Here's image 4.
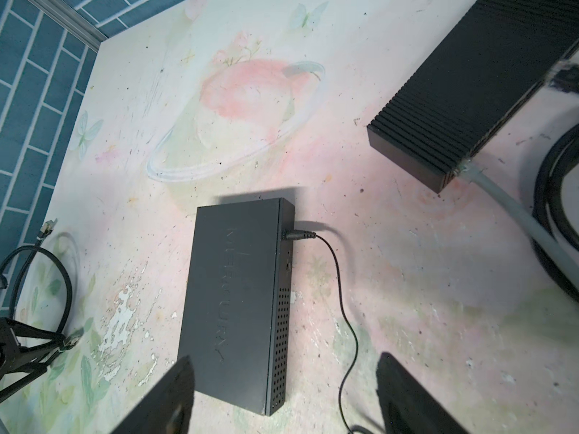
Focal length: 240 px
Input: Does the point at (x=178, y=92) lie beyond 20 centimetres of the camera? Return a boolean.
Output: True
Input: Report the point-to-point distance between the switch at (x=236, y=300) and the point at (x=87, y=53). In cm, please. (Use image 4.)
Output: 71.7 centimetres.
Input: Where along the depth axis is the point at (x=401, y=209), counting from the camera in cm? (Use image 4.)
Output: 19.4 centimetres.
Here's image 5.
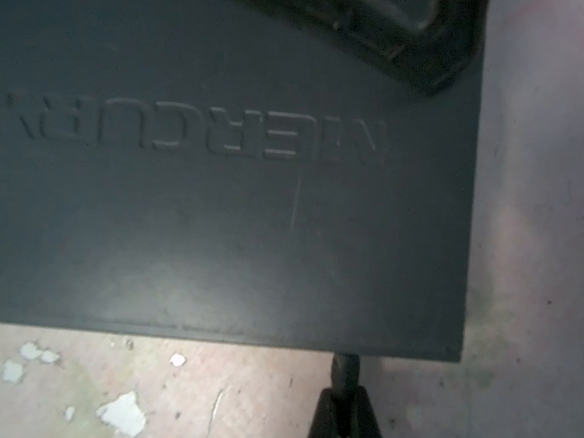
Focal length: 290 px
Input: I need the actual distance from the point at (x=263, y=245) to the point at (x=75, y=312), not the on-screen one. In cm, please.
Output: 5.5 centimetres.
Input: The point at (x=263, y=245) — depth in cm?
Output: 8.3 centimetres.
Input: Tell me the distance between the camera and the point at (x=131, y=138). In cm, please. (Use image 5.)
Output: 9.1 centimetres.
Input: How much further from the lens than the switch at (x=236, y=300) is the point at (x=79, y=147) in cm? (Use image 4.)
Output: 27.1 centimetres.
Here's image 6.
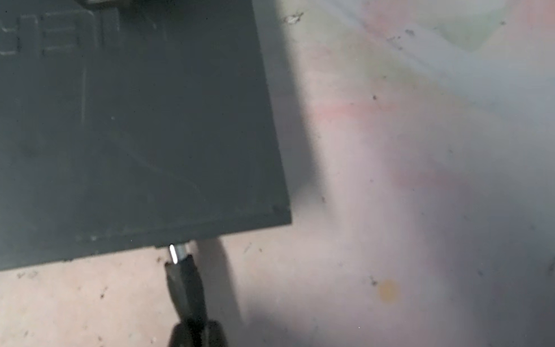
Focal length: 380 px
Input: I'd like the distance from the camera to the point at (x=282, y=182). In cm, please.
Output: 9.8 centimetres.
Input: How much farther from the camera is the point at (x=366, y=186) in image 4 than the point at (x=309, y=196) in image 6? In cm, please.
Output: 8.5 centimetres.
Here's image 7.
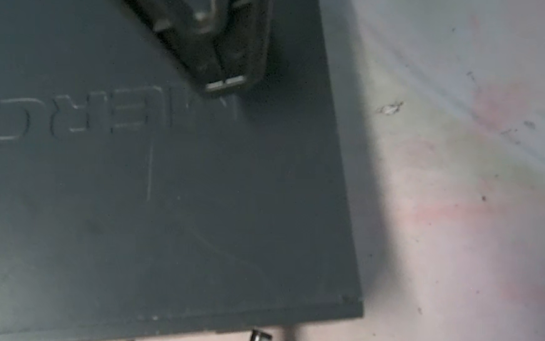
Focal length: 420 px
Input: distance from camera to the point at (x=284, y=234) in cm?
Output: 10.0 centimetres.
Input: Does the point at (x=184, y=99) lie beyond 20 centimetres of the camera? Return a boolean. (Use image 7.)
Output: False
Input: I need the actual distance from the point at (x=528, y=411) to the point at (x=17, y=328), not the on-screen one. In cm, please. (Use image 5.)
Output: 18.0 centimetres.
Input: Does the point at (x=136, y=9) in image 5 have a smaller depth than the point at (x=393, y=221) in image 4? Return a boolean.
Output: True
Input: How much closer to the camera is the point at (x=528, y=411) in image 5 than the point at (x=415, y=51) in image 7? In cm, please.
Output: 6.6 centimetres.
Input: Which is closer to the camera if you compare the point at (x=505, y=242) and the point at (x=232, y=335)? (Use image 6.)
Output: The point at (x=232, y=335).
